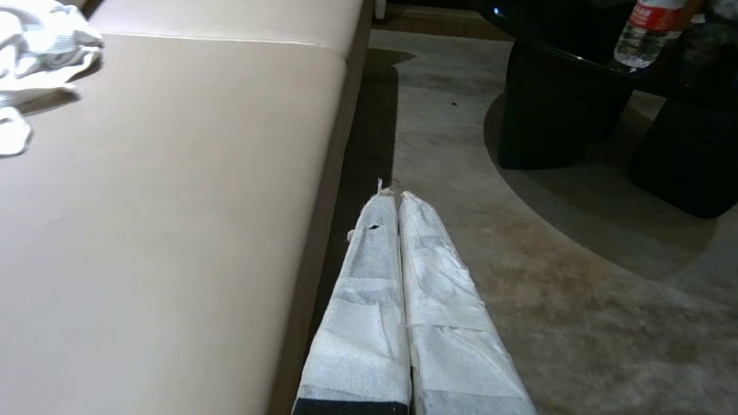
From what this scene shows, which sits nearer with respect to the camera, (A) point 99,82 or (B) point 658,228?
(A) point 99,82

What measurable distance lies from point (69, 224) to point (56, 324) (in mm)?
113

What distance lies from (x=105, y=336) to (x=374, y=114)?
1.194 m

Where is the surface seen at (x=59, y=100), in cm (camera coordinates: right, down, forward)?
(-39.1, -13.5, 56.4)

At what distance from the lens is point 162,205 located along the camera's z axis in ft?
1.444

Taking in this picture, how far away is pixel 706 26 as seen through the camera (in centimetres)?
97.8

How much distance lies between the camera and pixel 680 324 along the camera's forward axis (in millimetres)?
908

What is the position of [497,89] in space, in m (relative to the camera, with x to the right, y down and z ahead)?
(0.444, -0.410, 1.620)

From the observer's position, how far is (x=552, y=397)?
30.46 inches

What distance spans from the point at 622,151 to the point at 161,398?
55.94 inches

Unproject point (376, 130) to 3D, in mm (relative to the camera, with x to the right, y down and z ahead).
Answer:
(19, -229, 1369)

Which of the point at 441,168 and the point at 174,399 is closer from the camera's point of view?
the point at 174,399

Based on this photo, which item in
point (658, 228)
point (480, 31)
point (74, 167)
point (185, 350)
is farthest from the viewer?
point (480, 31)

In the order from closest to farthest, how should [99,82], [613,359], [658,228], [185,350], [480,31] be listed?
[185,350] < [99,82] < [613,359] < [658,228] < [480,31]

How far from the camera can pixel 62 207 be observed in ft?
1.394

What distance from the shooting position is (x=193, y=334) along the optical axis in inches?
13.40

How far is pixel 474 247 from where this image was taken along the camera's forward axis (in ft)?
3.391

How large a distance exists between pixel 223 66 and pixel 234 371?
0.502 metres

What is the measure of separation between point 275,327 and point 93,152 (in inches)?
11.92

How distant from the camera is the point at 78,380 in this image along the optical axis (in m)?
0.305

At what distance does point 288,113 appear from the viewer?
59.5cm

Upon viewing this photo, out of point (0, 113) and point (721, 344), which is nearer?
point (0, 113)

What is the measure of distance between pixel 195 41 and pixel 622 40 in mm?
698
